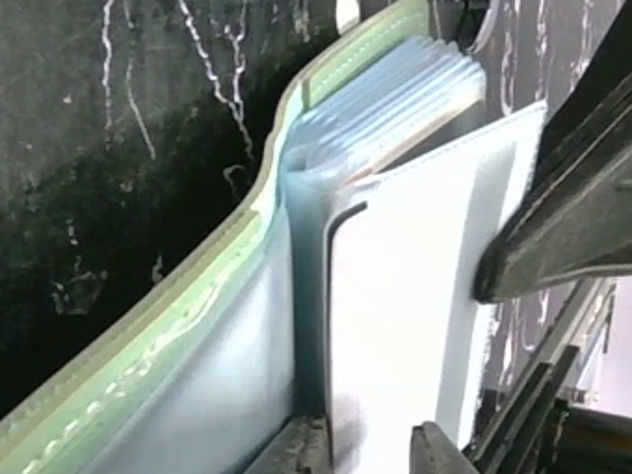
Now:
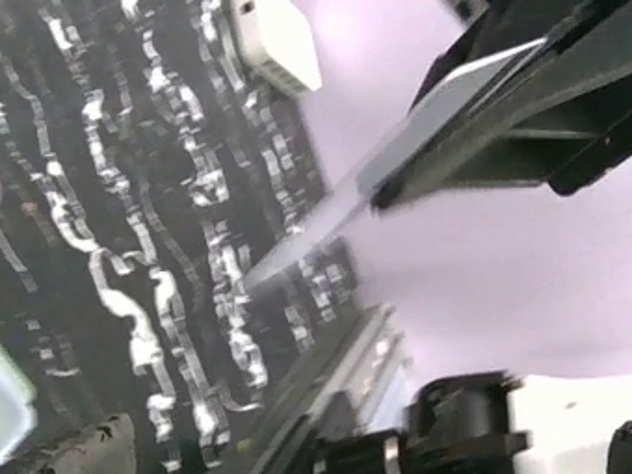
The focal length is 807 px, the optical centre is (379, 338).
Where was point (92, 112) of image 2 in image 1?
out of view
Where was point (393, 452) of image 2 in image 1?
out of view
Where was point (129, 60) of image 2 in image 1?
out of view
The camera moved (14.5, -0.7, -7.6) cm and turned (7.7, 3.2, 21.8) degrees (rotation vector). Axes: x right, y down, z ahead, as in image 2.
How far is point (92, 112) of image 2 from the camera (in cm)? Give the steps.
Match in image 1: out of view, so can't triangulate
Depth: about 41.6 cm
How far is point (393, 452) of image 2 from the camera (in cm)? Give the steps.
Match in image 1: out of view, so can't triangulate
Depth: about 52.9 cm
